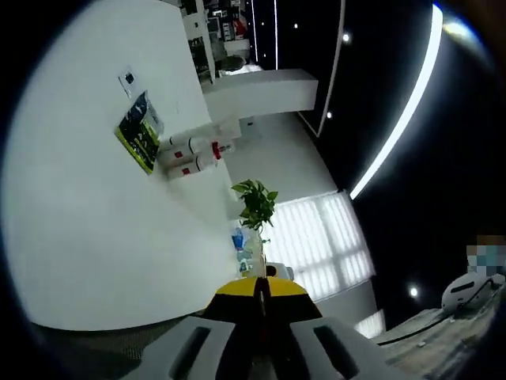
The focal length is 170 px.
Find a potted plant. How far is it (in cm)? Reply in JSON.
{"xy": [258, 199], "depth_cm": 116.6}
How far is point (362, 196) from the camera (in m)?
2.603
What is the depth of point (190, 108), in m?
0.603
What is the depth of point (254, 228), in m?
1.245
